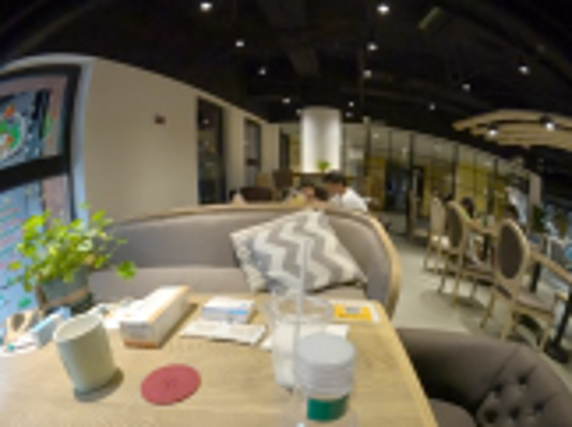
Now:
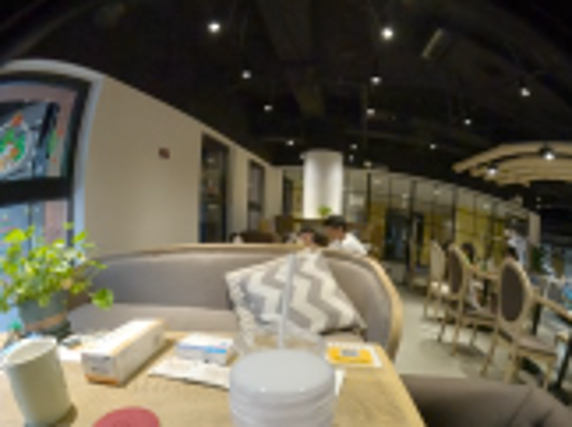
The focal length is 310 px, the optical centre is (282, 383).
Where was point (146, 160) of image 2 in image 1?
[142, 128]
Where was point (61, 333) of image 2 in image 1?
[86, 305]
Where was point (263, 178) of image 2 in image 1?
[259, 134]
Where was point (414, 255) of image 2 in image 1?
[415, 207]
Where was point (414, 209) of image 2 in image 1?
[414, 163]
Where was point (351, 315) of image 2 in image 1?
[353, 271]
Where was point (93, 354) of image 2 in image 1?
[131, 322]
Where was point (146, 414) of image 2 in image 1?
[187, 370]
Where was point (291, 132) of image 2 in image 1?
[287, 90]
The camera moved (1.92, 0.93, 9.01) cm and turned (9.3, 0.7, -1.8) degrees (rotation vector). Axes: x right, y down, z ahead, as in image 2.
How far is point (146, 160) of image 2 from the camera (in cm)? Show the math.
In image 1: (142, 128)
Lens distortion: too large to triangulate
Depth ~ 192.5 cm
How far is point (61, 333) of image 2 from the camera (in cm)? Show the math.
In image 1: (86, 305)
Lens distortion: too large to triangulate
Depth ~ 58.9 cm
